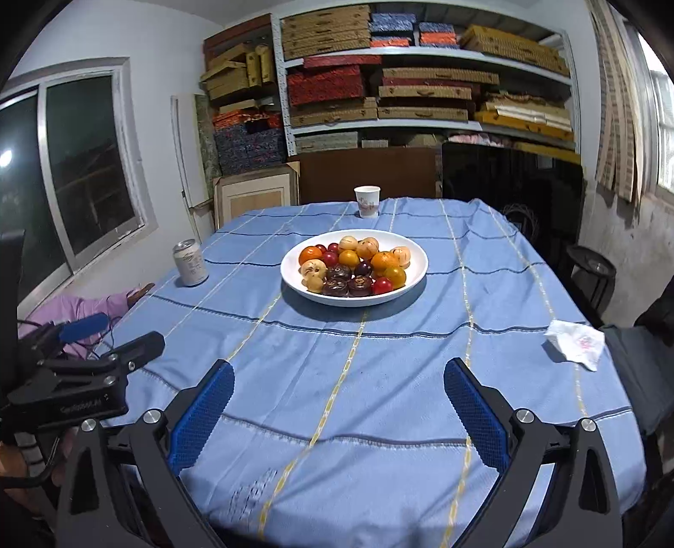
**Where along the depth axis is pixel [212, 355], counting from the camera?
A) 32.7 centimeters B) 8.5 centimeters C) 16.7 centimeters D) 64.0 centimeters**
A

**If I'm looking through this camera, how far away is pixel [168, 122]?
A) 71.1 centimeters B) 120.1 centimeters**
B

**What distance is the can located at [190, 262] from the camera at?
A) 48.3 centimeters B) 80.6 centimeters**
A

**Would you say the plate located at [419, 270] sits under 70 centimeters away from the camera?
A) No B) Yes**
B

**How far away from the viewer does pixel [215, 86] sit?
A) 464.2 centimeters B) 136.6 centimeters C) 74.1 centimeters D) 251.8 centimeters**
B

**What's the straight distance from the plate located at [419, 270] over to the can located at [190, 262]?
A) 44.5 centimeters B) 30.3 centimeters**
A

